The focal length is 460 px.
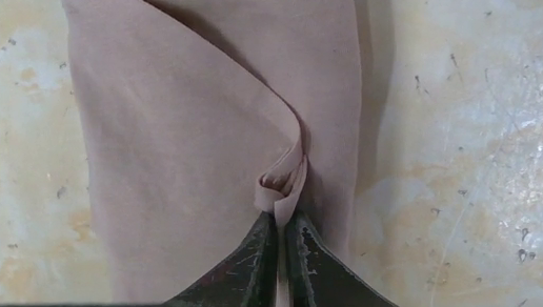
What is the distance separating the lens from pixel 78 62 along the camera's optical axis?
16.1 cm

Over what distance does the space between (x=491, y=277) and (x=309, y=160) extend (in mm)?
68

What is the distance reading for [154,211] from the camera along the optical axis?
16.8 centimetres

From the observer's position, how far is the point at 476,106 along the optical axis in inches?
5.07

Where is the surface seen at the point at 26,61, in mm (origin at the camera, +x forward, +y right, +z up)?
(170, -89, 34)

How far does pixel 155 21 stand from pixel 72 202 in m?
0.080

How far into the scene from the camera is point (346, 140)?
138mm

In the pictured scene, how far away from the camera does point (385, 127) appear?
138 millimetres

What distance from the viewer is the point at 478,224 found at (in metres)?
0.137

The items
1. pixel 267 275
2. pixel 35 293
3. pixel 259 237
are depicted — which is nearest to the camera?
pixel 267 275

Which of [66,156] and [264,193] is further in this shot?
[66,156]

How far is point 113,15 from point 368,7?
83 mm

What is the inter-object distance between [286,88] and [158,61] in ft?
0.144

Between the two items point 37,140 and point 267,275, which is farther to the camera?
point 37,140

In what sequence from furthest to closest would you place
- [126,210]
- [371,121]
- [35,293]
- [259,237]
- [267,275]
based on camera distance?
[35,293], [126,210], [371,121], [259,237], [267,275]

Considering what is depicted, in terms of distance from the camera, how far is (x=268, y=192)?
0.477 ft

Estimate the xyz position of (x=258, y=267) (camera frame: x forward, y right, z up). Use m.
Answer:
(0.095, -0.003, -0.024)

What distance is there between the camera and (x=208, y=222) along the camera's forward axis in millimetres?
163

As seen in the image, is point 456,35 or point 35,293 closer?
point 456,35

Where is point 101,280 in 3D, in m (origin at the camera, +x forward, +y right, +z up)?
(0.186, -0.068, -0.051)

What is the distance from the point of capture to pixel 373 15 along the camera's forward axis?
13.1cm

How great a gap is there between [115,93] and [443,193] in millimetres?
114

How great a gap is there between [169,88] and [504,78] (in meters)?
0.103
